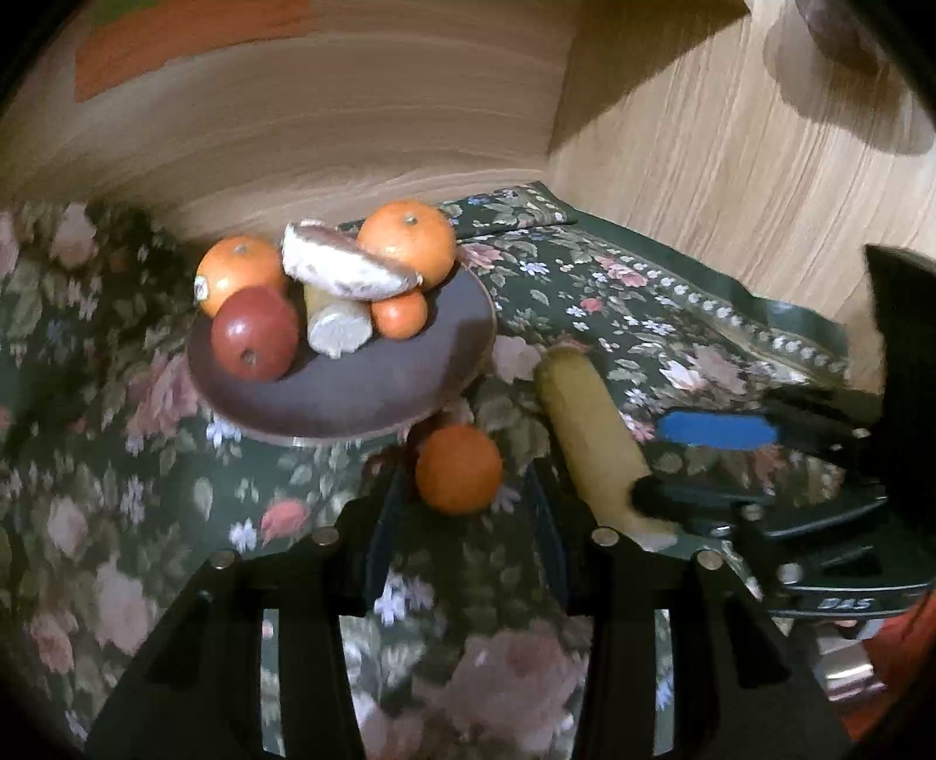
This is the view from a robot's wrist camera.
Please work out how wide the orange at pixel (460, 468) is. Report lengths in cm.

about 3.4cm

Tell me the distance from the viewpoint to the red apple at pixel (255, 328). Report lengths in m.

about 0.149m

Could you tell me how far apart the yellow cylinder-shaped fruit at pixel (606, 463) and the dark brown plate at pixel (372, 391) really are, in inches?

about 4.7in

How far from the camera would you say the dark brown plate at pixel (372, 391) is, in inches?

about 7.3in

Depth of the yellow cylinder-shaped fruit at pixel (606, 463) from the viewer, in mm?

about 134mm

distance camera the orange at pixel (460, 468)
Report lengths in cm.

about 13.0cm

